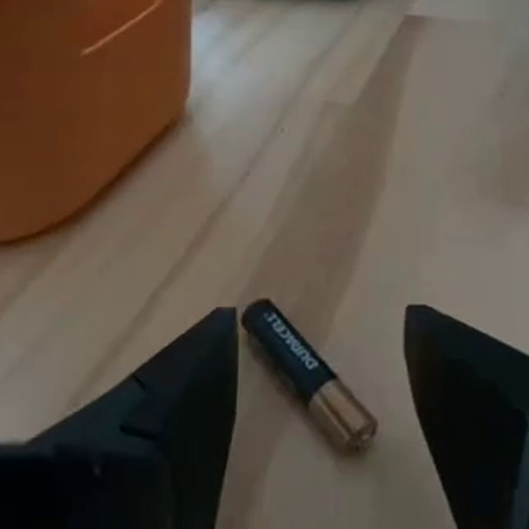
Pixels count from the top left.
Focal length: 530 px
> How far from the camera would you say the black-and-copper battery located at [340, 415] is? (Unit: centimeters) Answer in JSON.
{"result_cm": 11.5}
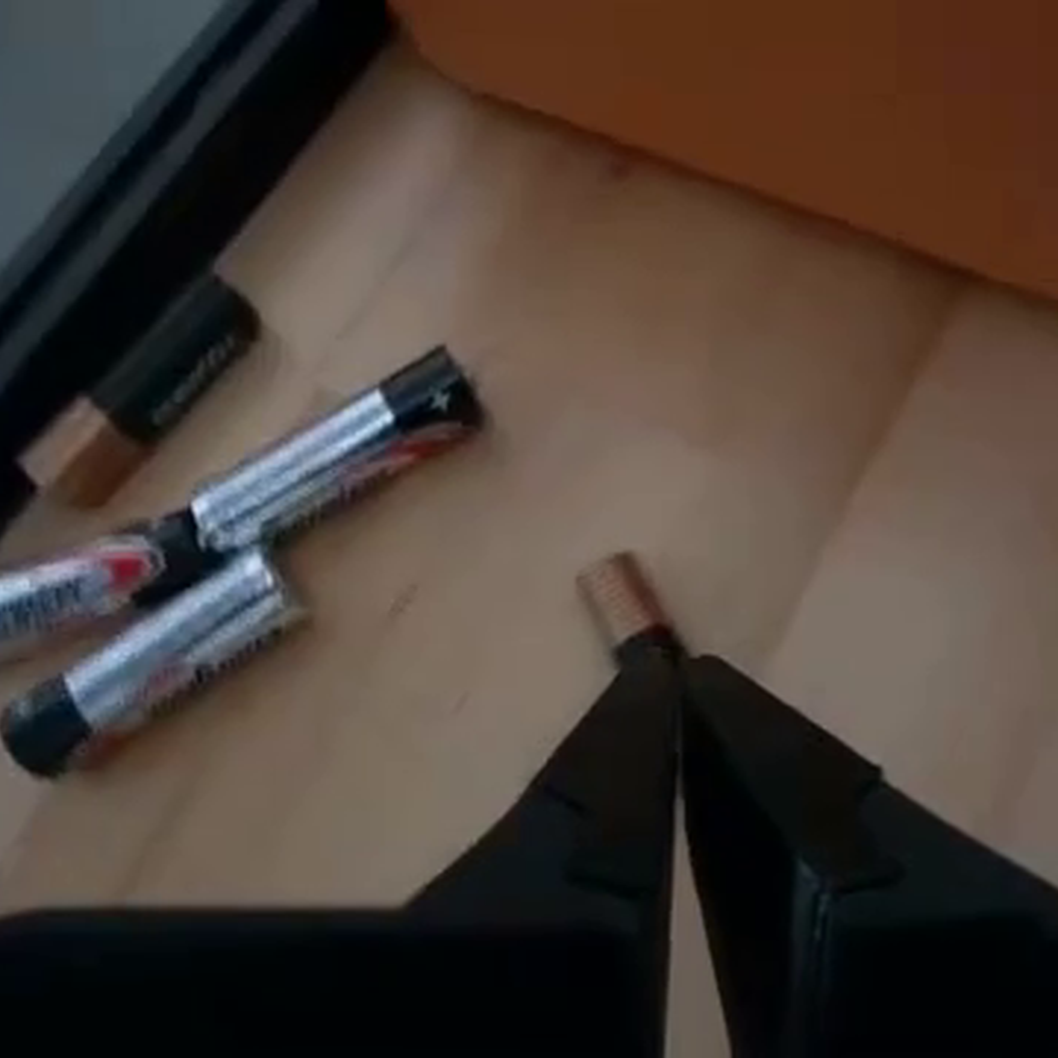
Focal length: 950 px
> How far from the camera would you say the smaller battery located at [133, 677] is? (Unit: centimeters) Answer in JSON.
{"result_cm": 14.4}
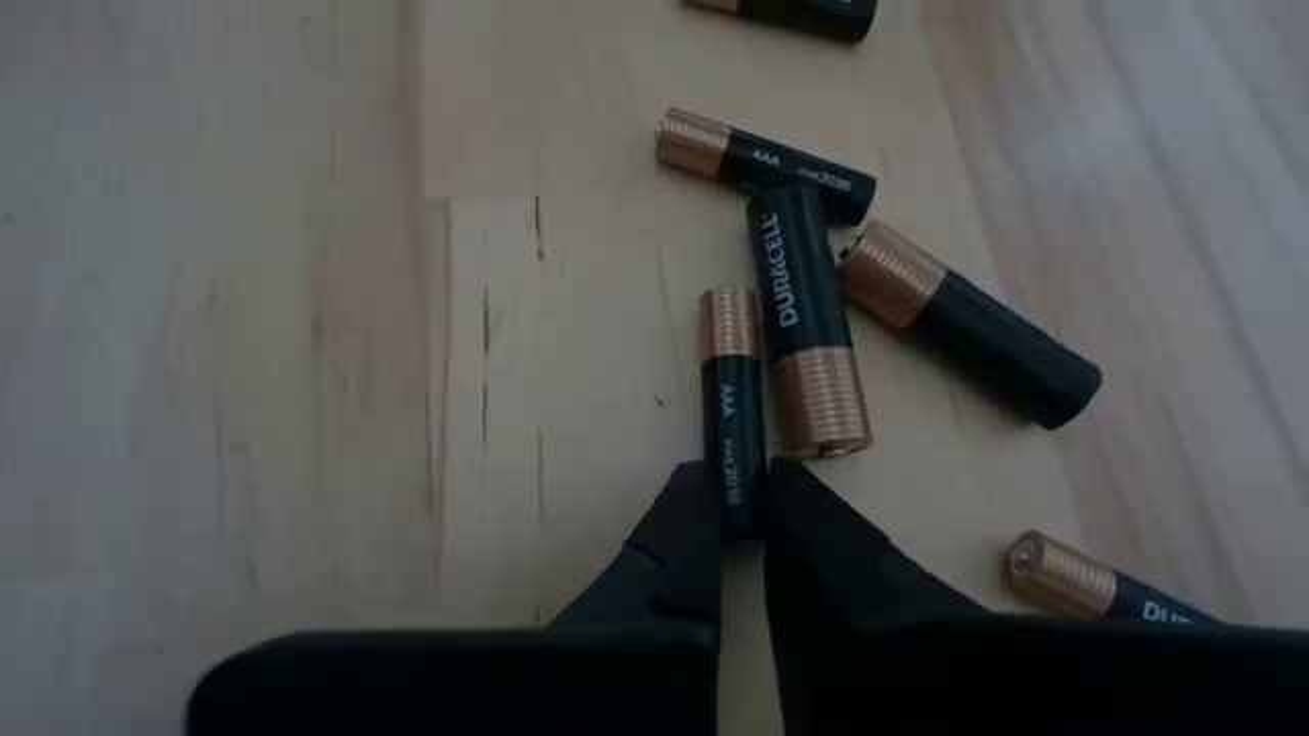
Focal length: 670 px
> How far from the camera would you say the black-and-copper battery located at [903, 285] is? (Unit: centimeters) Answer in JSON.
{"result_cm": 11.5}
